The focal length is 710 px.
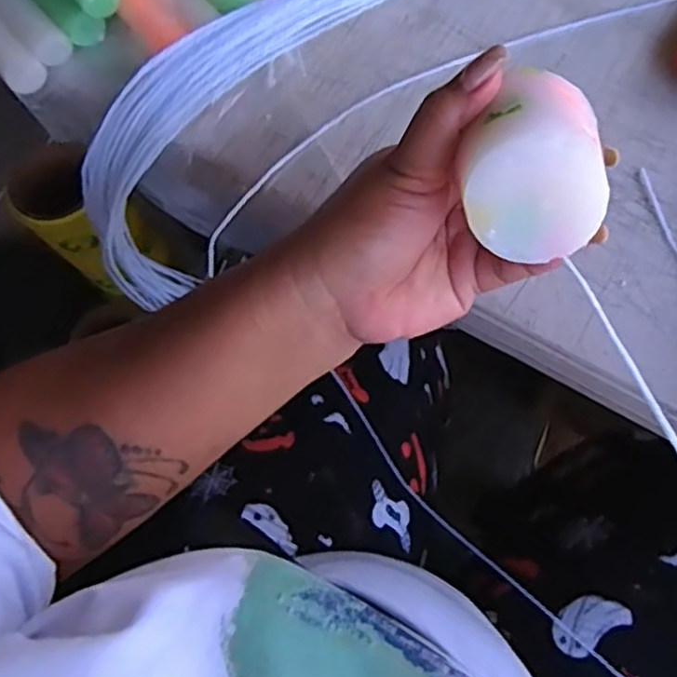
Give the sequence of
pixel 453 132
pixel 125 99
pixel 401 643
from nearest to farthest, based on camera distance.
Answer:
pixel 453 132 → pixel 401 643 → pixel 125 99

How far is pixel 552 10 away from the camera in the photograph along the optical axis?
0.42 metres

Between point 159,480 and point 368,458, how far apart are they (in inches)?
8.59

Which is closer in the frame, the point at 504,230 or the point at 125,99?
the point at 504,230

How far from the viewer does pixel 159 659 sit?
8.78 inches

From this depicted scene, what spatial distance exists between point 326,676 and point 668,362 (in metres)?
0.23

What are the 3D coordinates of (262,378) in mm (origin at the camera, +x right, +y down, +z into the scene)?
(-30, 15, 303)

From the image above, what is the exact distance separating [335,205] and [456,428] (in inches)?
36.94

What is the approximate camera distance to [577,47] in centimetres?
41.4

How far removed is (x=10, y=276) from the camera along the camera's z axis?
1.22m

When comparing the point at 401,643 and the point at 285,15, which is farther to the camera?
the point at 285,15

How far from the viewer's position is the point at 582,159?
22.0cm

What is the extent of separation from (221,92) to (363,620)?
293 mm

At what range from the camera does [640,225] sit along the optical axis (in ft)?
1.24

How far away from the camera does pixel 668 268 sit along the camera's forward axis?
36.9 centimetres

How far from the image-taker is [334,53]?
426 millimetres

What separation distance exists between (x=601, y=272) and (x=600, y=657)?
24.3 cm

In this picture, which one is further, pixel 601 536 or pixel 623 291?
pixel 601 536

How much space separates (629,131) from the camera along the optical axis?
15.47 inches

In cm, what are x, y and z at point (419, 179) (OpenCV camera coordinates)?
(3.0, -5.9, 25.6)

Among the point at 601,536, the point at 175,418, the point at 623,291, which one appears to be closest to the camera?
the point at 175,418

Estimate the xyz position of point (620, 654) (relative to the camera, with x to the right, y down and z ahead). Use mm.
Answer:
(176, 193, 445)

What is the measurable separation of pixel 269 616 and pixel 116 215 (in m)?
0.29
